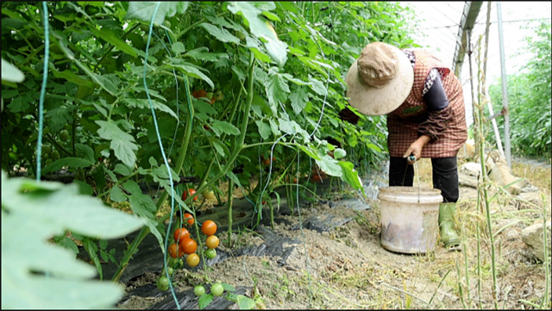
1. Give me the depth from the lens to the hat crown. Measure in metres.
2.53m
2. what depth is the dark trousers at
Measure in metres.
2.85m
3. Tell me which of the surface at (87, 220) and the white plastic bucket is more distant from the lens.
the white plastic bucket
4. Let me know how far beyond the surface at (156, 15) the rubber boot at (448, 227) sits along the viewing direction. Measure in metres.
1.46m
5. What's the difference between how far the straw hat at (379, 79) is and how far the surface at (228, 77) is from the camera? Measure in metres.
0.55m
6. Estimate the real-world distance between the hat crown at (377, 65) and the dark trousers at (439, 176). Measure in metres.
0.74m
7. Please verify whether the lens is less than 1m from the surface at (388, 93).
nope
